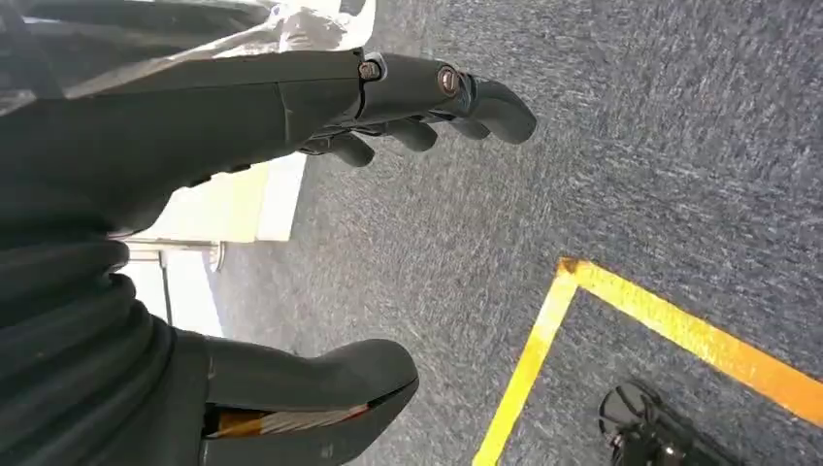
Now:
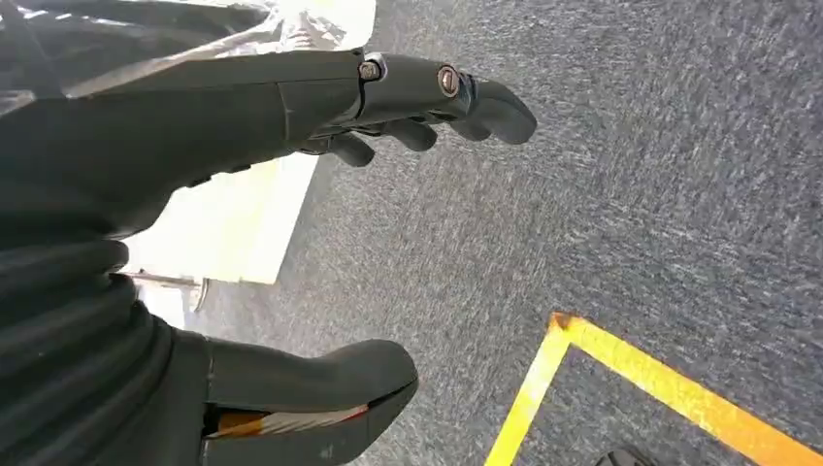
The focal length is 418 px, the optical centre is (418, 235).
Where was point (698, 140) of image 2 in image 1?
[705, 71]
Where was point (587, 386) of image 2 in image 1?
[595, 326]
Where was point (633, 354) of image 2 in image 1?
[639, 294]
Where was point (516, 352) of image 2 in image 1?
[526, 297]
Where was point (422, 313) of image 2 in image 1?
[433, 262]
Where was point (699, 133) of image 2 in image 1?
[706, 64]
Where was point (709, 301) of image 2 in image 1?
[714, 239]
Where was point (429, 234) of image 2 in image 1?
[434, 184]
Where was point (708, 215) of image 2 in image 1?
[715, 151]
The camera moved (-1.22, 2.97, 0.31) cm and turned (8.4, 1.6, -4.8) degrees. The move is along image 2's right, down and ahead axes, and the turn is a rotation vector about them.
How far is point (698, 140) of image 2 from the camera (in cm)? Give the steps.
In image 1: (705, 71)
Lens distortion: small
With the camera's turn undone = (705, 71) rotated by (-8.4, -1.6, 4.8) degrees = (687, 163)
Parallax in y = 163 - 140 = 23 px
Pixels from centre = 163 - 235 = -72 px
Depth = (focal length * move down - pixels from centre * move ahead) / parallax = (418 * 2.97 - (-72) * 0.31) / 23 = (1241.46 - (-22.32)) / 23 = 1263.78 / 23 = 54.9 cm
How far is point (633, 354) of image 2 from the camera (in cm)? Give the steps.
In image 1: (639, 294)
Lens distortion: small
With the camera's turn undone = (639, 294) rotated by (-8.4, -1.6, 4.8) degrees = (623, 375)
Parallax in y = 375 - 354 = 21 px
Pixels from centre = 375 - 235 = 140 px
Depth = (focal length * move down - pixels from centre * move ahead) / parallax = (418 * 2.97 - 140 * 0.31) / 21 = (1241.46 - 43.4) / 21 = 1198.06 / 21 = 57.1 cm
